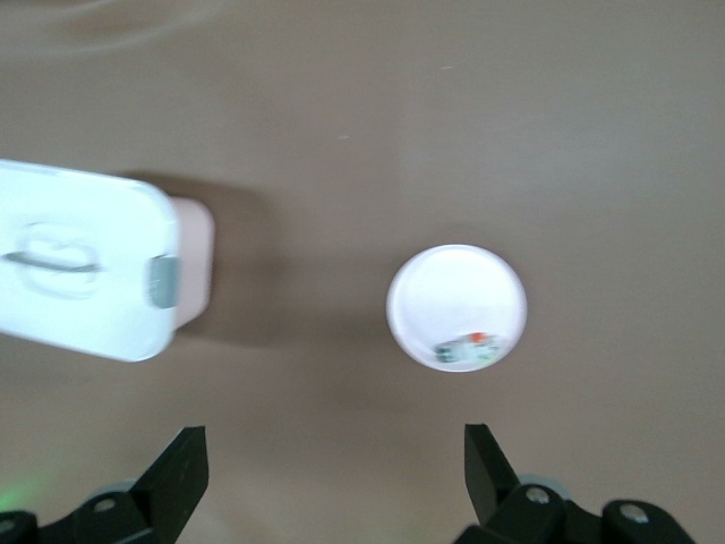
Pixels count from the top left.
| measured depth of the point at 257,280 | 0.69 meters |
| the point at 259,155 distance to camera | 0.66 meters |
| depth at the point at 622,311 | 0.59 meters |
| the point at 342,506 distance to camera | 0.72 meters |
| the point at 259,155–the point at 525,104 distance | 0.38 meters |
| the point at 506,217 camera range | 0.60 meters |
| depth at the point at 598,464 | 0.63 meters |
